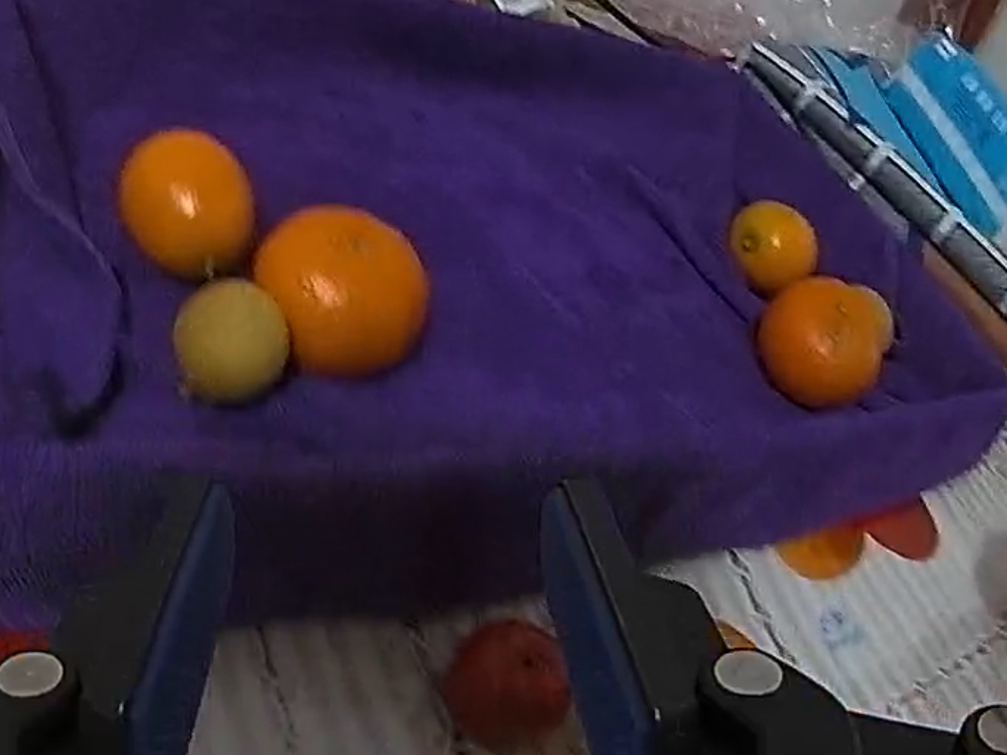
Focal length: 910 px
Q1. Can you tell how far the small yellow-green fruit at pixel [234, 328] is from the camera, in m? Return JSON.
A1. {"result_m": 0.177}

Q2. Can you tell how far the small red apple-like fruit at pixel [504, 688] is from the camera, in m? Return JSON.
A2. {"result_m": 0.147}

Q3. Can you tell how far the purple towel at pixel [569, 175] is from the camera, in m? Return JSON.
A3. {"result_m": 0.323}

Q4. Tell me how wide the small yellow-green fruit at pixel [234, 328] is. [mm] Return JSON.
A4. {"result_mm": 23}

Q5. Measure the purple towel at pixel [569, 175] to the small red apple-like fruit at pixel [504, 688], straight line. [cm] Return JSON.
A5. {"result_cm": 21.1}

